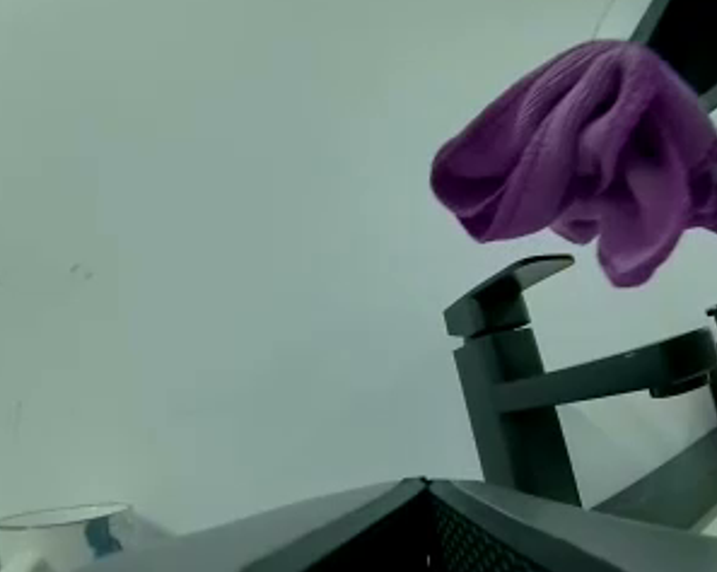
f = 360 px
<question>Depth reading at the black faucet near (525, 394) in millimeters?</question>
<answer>174</answer>
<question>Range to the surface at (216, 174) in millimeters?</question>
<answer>290</answer>
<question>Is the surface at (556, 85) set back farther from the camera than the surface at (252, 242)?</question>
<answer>no</answer>
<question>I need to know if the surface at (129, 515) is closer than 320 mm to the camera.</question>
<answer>yes</answer>
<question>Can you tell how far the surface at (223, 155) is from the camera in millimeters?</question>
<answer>298</answer>
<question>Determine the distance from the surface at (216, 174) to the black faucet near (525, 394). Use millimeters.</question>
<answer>277</answer>
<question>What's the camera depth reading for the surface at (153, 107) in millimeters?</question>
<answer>304</answer>
